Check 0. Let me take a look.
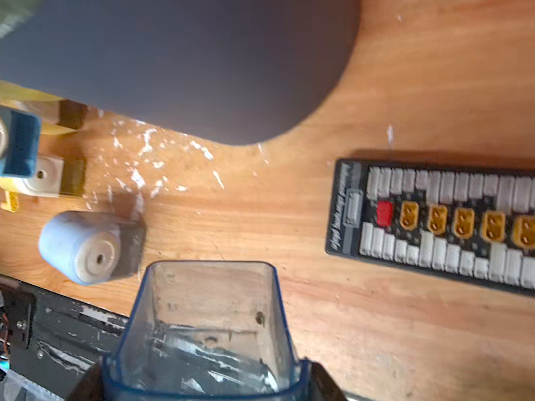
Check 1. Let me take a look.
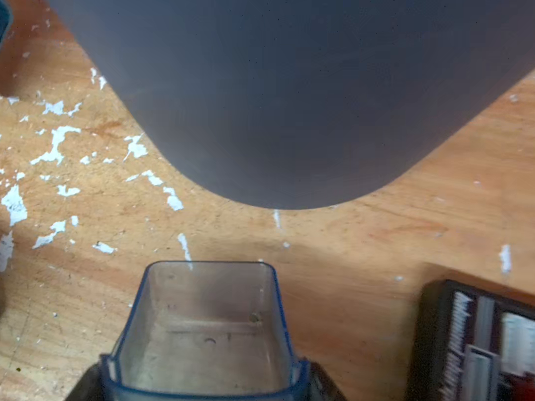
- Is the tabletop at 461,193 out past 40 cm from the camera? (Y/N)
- N
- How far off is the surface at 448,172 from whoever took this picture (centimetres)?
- 18.8 cm
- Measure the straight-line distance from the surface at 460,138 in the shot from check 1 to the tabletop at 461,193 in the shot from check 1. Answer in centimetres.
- 2.9 cm
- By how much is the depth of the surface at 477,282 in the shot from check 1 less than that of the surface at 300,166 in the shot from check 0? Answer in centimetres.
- 11.9 cm
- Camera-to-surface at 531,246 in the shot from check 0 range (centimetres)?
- 21.7 cm
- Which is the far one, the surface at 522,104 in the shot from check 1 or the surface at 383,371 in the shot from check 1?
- The surface at 522,104 in the shot from check 1
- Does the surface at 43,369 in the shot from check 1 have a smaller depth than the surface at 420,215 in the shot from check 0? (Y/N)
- Y
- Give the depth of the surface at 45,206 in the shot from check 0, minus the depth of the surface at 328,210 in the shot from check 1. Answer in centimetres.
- 25.2 cm
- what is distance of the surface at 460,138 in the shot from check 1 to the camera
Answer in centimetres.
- 19.4 cm
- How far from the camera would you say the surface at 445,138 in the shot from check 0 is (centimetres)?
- 25.2 cm
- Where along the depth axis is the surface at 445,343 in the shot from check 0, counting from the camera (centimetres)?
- 24.6 cm
